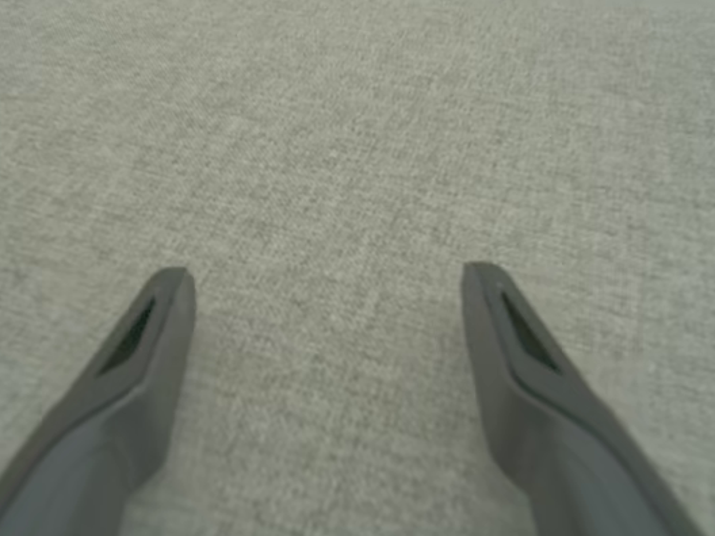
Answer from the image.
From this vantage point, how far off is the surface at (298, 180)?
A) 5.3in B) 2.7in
A
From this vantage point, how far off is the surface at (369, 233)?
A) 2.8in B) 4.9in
B
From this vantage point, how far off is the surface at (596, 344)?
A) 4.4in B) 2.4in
A
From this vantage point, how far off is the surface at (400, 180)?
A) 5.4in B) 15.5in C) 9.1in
A
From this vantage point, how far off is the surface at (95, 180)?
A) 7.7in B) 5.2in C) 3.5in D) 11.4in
B
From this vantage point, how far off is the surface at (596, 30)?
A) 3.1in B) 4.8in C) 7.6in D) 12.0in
C
